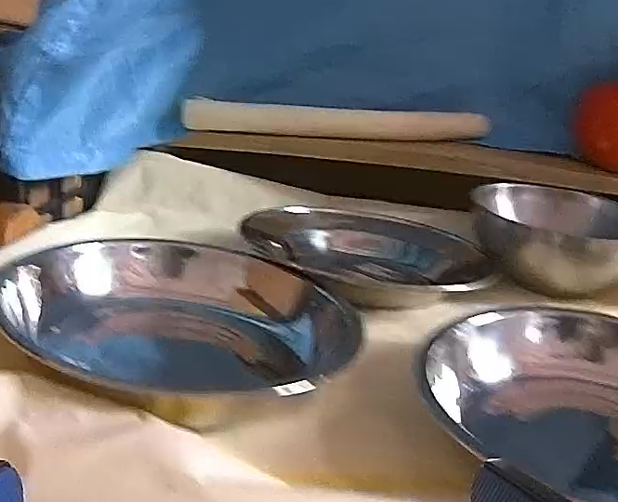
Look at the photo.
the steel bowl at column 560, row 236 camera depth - 39.7 cm
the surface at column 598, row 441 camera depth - 26.7 cm
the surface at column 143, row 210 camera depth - 50.9 cm
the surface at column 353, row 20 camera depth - 53.4 cm
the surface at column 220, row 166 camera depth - 53.3 cm
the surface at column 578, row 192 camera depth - 48.6 cm
